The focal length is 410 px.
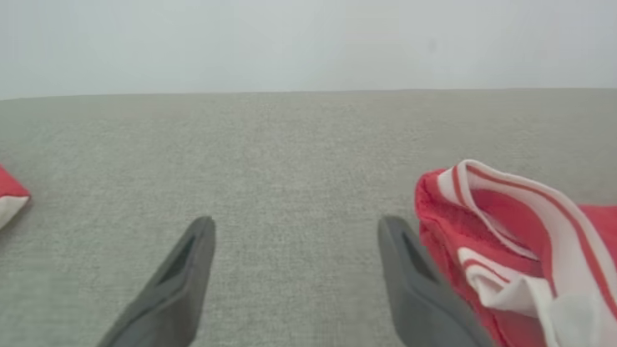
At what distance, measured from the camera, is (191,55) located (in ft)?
1.774

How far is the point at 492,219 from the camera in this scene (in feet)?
0.627

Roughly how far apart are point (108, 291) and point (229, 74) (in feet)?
1.393

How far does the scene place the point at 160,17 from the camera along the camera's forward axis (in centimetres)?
51.5

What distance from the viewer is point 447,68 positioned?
0.585 meters

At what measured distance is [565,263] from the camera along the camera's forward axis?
6.13 inches

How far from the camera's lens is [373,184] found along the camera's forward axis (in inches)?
9.70

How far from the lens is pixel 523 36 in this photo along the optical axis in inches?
22.62

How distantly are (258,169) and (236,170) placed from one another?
0.045ft

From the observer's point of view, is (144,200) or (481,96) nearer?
(144,200)

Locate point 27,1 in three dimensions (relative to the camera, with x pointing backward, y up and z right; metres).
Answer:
(-0.489, 0.209, -0.339)

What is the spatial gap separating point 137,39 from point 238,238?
1.379ft

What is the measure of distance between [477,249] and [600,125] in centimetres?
23.2

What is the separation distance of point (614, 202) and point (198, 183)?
24.6 cm

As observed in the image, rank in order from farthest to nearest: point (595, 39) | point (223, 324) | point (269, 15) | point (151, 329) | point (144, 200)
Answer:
point (595, 39) → point (269, 15) → point (144, 200) → point (223, 324) → point (151, 329)

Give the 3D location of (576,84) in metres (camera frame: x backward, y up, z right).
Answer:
(-0.613, 0.129, 0.390)

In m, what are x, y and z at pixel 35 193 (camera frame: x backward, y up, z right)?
(-0.236, -0.012, -0.165)

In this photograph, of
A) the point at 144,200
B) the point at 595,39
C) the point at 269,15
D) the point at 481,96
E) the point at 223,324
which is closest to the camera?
the point at 223,324

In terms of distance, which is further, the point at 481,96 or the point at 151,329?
the point at 481,96

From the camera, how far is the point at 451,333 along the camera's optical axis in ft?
0.237

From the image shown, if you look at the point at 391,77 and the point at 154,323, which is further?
the point at 391,77

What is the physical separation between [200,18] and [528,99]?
383 mm

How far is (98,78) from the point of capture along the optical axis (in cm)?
54.0
